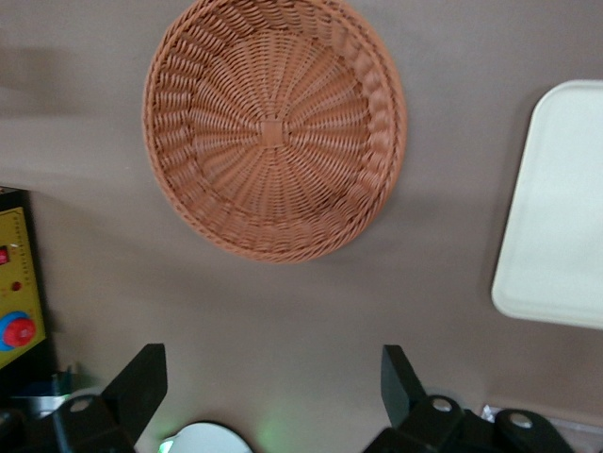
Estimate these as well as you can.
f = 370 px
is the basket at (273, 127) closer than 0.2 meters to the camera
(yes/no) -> no
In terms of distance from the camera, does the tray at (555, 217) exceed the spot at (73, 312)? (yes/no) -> no
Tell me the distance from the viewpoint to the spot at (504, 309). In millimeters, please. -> 446 millimeters
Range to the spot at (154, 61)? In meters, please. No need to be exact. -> 0.39 meters
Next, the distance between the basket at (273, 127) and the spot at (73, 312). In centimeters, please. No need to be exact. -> 47 centimeters
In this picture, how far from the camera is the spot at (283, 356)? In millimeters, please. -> 544 millimeters
